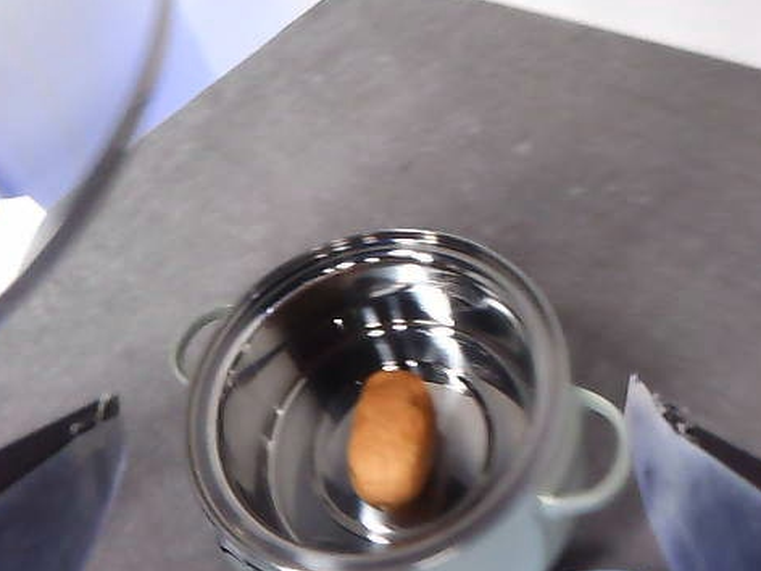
**Based on this photo, does the end effector appear right of the shiny steel bowl located at 281,391?**
Yes.

**The spot occupied by the shiny steel bowl located at 281,391 is where the oval brown-orange potato located at 390,439 needs to end up; what move in the camera's left/right, up/down and forward/back directions gets it there?**
Left: 8.0cm / up: 1.5cm / forward: 9.1cm.

